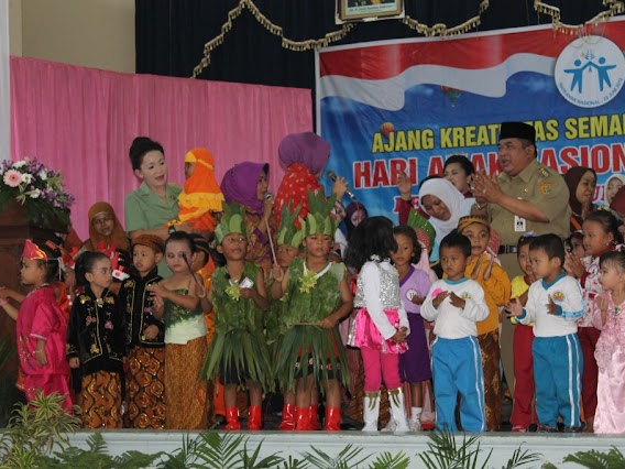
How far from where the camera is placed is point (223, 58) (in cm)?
1049

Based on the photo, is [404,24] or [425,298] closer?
[425,298]

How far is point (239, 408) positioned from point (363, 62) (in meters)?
4.18

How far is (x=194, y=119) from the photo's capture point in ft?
32.7

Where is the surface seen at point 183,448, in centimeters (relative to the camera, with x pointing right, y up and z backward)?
(-53, -88, -479)

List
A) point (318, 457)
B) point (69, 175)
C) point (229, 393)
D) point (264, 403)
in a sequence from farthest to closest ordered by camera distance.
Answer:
point (69, 175), point (264, 403), point (229, 393), point (318, 457)

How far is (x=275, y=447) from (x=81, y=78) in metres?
5.02

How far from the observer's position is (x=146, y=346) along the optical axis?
6187 millimetres

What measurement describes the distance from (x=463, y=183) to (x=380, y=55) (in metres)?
2.73

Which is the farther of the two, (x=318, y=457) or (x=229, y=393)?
(x=229, y=393)

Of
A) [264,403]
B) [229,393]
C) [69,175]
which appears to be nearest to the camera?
[229,393]

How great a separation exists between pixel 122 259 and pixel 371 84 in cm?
393

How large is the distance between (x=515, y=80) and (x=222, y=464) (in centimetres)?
564

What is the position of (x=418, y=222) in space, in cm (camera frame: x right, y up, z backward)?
(62, 7, -679)

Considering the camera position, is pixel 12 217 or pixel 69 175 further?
pixel 69 175

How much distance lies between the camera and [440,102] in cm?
975

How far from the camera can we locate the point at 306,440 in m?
5.14

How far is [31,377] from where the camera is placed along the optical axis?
20.2 ft

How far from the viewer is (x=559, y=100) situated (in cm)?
938

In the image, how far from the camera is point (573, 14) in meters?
9.30

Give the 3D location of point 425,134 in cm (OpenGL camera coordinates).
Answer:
(94, 83, -979)

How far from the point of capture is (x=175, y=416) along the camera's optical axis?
6.05 meters

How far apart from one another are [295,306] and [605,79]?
448 cm
